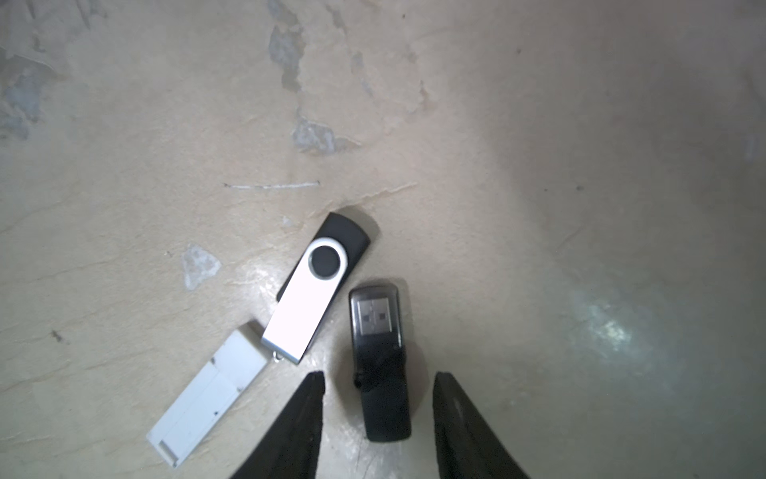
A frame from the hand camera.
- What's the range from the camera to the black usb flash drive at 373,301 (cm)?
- I'd estimate 10.2cm.
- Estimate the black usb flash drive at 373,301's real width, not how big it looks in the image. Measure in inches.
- 0.7in wide.
